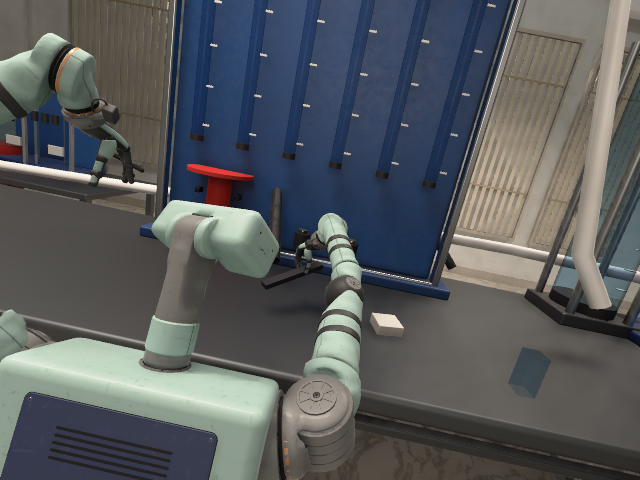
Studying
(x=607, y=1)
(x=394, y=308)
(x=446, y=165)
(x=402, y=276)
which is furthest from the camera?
(x=607, y=1)

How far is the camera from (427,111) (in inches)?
52.46

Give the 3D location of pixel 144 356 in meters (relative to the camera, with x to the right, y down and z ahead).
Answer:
(-0.239, 0.158, 0.436)

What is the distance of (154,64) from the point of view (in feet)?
15.09

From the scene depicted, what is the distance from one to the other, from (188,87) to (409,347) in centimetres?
135.8

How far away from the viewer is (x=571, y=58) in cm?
419.3

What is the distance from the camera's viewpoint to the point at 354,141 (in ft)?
4.54

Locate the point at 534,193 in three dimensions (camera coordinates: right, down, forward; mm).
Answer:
(3180, -689, 4753)

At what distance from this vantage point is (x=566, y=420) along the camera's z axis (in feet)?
2.65

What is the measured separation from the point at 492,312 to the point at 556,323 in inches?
12.11

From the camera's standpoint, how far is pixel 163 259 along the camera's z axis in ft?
4.21

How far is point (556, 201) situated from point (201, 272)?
5.53 metres

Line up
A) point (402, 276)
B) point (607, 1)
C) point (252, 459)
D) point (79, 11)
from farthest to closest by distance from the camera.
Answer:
point (79, 11) > point (607, 1) > point (402, 276) > point (252, 459)

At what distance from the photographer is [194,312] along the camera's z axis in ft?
1.49

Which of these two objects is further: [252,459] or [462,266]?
[462,266]

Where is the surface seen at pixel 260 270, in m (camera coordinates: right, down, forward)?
(-0.089, 0.046, 0.481)

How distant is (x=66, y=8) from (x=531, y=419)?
682.4 cm

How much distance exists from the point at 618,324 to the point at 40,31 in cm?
725.0

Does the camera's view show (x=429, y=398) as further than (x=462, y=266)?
No

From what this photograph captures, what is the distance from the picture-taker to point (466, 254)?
504.9 centimetres

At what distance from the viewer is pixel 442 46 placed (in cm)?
127.2

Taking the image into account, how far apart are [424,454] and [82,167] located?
3.44m
